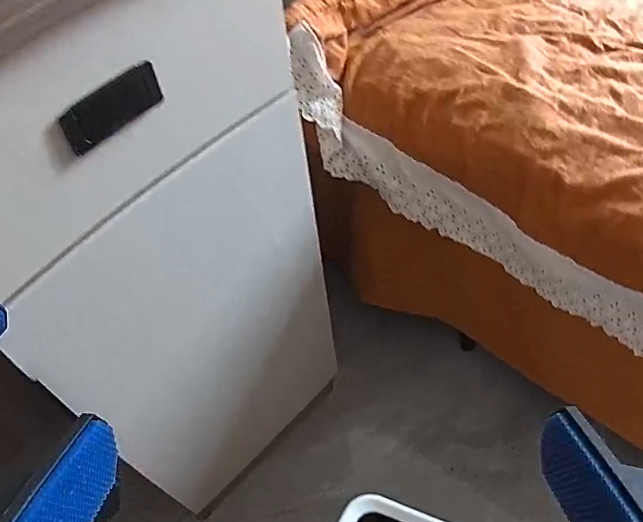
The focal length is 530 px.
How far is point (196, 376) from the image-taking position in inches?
21.58

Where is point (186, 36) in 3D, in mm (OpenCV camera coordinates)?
(-94, -156, 337)

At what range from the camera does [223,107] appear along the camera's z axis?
0.400m

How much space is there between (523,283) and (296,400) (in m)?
0.376

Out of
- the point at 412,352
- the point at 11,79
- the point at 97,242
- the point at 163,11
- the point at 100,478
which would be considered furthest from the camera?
the point at 412,352

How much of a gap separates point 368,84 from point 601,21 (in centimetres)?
42.6

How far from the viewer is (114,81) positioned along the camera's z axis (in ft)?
1.020

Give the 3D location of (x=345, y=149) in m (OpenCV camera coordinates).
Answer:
(0.031, -0.143, 0.667)

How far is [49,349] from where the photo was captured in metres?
0.374

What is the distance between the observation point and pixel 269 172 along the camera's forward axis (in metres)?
0.480

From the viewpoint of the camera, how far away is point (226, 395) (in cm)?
61.5

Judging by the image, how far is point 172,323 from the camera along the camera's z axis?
0.476m

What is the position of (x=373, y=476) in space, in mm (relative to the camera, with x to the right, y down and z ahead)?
(84, 355, 817)

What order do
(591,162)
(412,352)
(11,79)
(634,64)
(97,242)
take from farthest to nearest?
(412,352) → (634,64) → (591,162) → (97,242) → (11,79)

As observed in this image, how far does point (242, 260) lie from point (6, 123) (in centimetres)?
28.1

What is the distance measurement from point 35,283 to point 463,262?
521 mm

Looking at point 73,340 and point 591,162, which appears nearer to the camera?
point 73,340

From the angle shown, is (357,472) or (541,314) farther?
(357,472)

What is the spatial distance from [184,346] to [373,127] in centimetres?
34.4

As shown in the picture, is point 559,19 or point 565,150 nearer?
point 565,150

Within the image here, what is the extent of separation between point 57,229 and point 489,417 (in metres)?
0.768

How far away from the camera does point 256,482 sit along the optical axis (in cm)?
82.8

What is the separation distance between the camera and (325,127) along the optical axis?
0.650 meters
